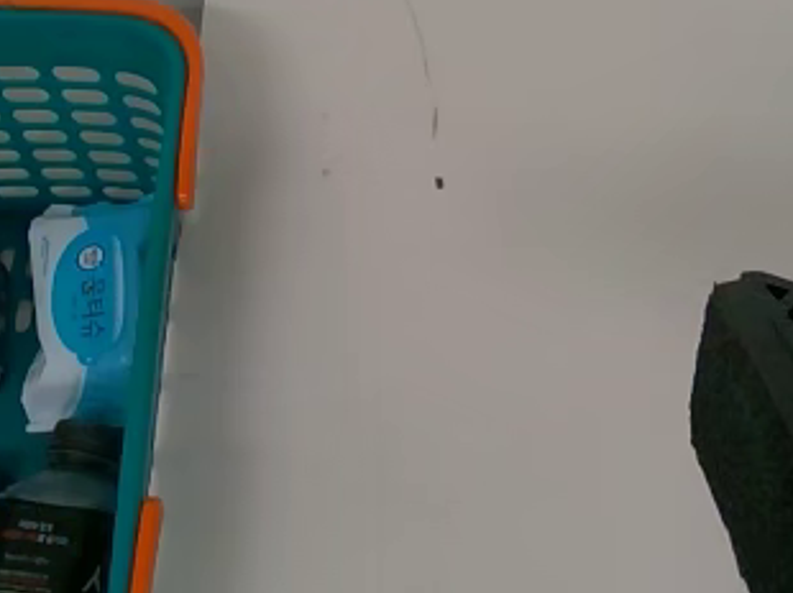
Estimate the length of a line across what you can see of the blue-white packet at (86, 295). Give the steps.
True span ≈ 12.2 cm
Edge pixels: (82, 417), (89, 207)
Span in the image = √((89 - 82)² + (417 - 207)²) = 210 px
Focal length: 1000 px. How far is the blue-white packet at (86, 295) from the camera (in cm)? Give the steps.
Distance = focal length · true span / span in the image = 1000 · 12.2 / 210 = 58.1 cm
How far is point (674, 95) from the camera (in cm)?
52.8
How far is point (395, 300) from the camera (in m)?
0.473
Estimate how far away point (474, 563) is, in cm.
41.9
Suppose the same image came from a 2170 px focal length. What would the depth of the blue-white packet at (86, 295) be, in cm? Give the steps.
Distance = focal length · true span / span in the image = 2170 · 12.2 / 210 = 126.1 cm
